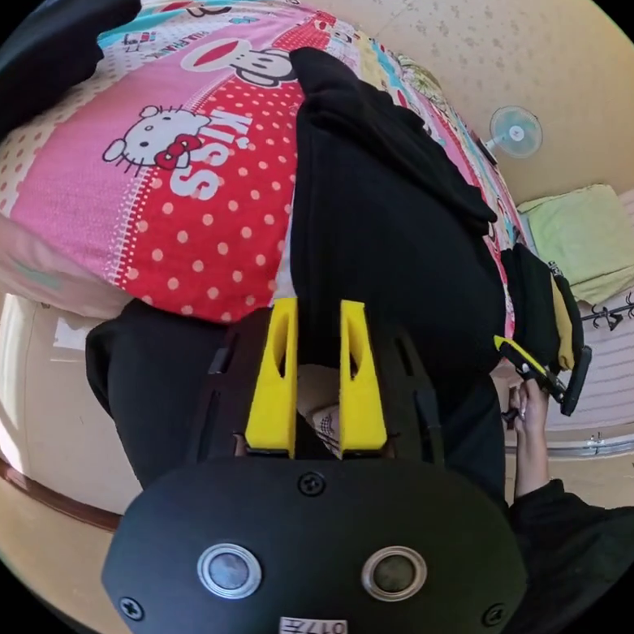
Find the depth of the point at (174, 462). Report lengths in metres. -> Close to 0.12 meters.
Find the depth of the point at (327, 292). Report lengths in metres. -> 0.18 meters.
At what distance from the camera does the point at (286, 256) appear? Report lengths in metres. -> Somewhere near 0.17 meters.
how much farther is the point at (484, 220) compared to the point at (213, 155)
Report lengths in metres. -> The gap is 0.23 meters.
